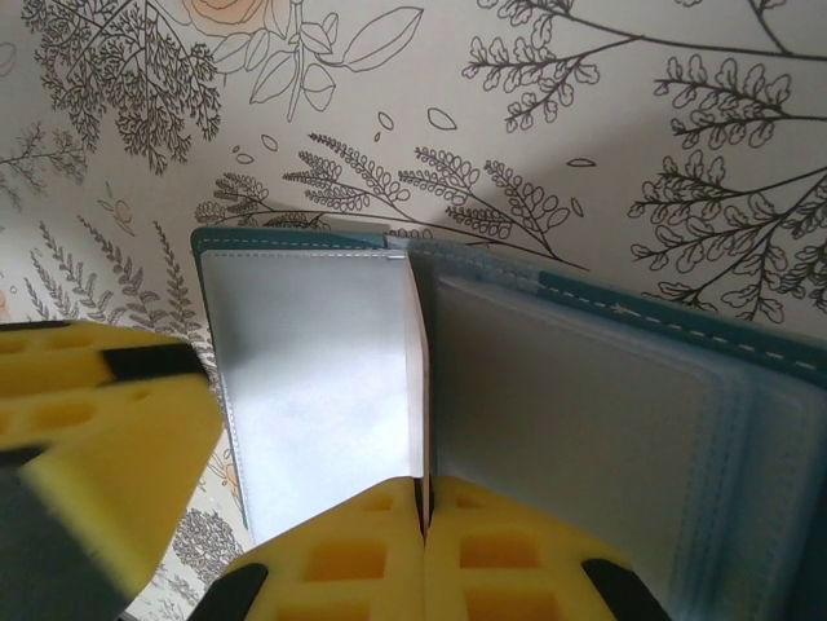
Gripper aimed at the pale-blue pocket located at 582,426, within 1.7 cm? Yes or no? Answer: No
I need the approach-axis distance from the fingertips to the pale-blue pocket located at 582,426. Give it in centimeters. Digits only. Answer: 1.4
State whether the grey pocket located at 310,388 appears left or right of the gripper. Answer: left
